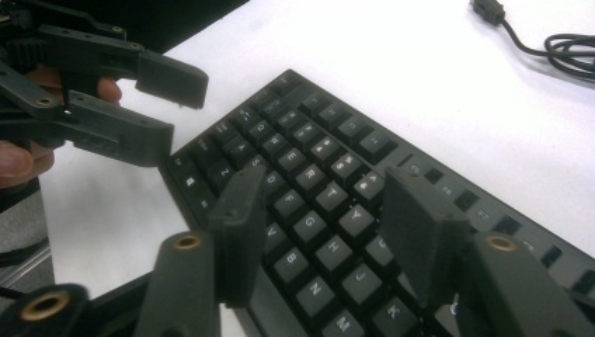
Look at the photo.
I want to know how far the spot at column 326, row 280 is from the camera. Measure in mm.
=> 142
Tell me: the spot at column 148, row 219 or the spot at column 278, row 218, which is nearer the camera?
=> spot at column 278, row 218
Can you see whether the spot at column 305, row 176 or the spot at column 406, row 54 is farther from the camera?
=> spot at column 406, row 54
Identify whichever of the spot at column 125, row 238 and the spot at column 354, row 159 lies farther from the camera.
=> spot at column 125, row 238
need distance the spot at column 305, row 176 to the spot at column 326, row 280
Measure in mm.
=> 58
Estimate the real-world distance between the spot at column 148, row 219 and the spot at column 125, row 238. Measure in mm.
=> 19
